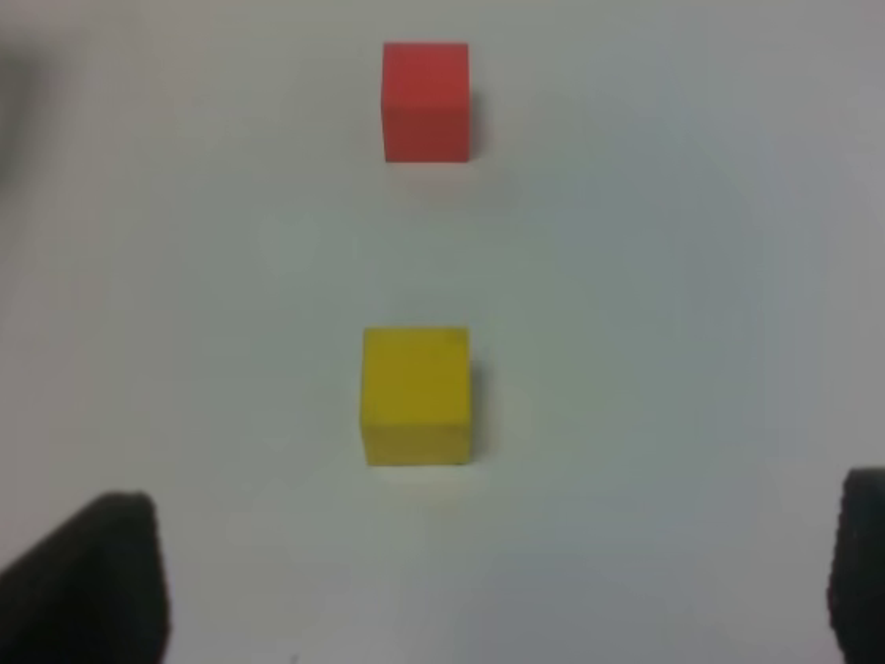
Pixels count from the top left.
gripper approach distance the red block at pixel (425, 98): 33.1 centimeters
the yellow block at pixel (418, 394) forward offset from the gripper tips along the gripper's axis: 20.9 centimeters
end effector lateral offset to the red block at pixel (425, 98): left by 0.6 centimeters
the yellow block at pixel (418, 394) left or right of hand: left
